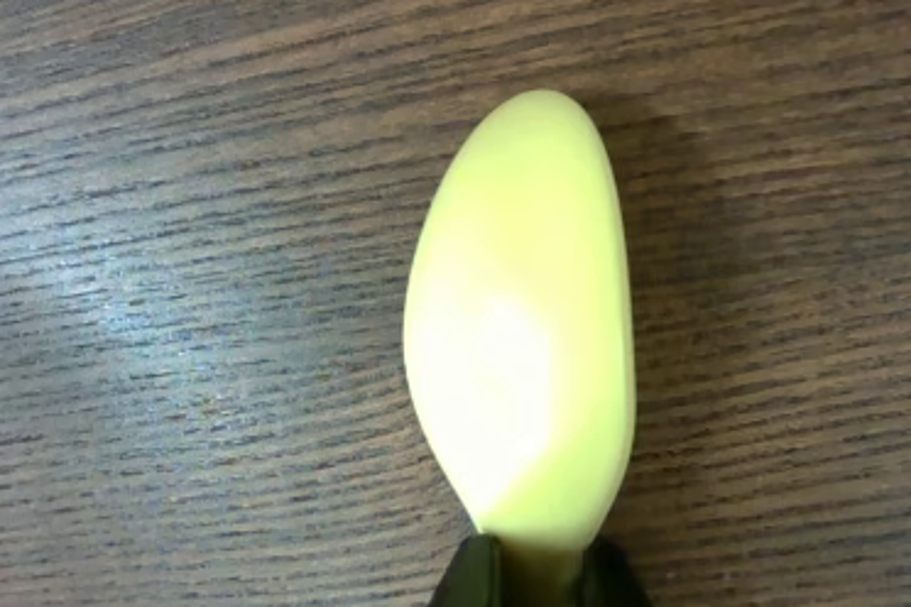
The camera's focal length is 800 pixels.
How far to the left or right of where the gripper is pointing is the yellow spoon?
0.2 centimeters left

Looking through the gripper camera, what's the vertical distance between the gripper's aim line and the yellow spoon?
2.9 centimeters up

